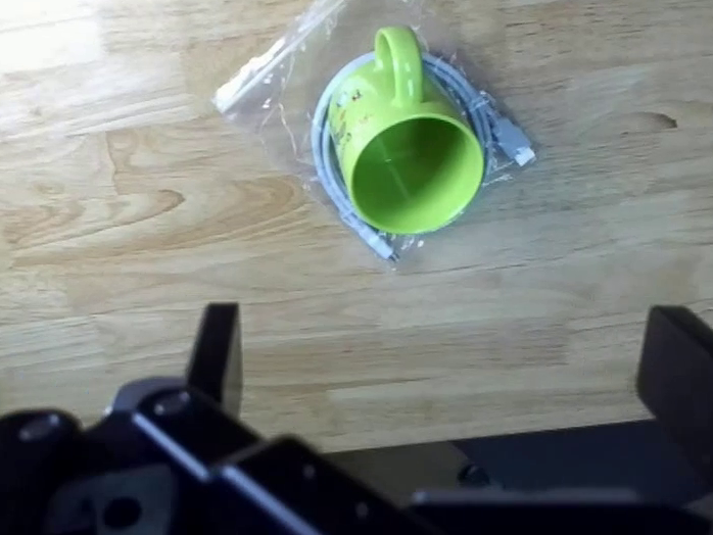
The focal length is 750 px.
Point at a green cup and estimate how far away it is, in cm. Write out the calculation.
Pixel: (408, 145)
Edges: (353, 71), (446, 223)
Apparent span = √((446 − 353)² + (223 − 71)²) = 178 px
Physical span ≈ 11.9 cm
Depth = focal length × physical span ÷ apparent span = 750 × 11.9 ÷ 178 = 50.1 cm
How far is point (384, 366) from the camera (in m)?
0.65
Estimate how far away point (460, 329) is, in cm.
63.0
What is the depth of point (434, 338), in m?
0.63
